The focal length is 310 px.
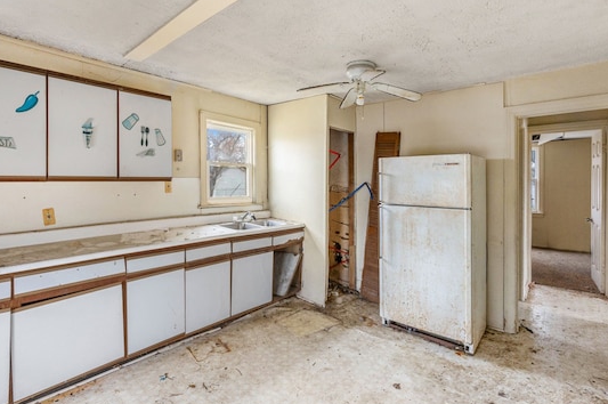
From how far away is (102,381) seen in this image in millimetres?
2336

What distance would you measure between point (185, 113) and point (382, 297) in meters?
2.88

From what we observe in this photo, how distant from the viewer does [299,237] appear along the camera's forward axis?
3.80 metres

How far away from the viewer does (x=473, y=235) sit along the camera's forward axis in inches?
110

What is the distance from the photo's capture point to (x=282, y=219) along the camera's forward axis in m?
4.08

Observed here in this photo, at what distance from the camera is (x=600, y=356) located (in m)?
2.67

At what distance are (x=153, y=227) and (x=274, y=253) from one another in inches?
56.9

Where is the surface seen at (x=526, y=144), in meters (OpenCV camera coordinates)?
(2.78, -0.73, 3.84)

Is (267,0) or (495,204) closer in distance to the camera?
(267,0)

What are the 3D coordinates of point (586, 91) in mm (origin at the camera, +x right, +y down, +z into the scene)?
(2483, -971, 2671)

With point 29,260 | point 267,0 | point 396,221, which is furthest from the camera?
point 396,221

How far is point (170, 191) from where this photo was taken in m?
3.29

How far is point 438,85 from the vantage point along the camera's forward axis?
3.21 metres

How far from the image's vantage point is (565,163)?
20.8 ft

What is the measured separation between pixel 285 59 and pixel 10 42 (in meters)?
2.05

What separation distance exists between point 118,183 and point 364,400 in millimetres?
2726

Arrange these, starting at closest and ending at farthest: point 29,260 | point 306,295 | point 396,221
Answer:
point 29,260 → point 396,221 → point 306,295

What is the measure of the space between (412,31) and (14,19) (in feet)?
8.63

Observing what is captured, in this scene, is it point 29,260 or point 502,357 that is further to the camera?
point 502,357

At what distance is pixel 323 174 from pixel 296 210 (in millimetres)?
630

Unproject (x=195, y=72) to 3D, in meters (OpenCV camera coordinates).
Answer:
(-1.03, -1.24, 2.90)

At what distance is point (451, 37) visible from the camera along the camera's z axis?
214 centimetres
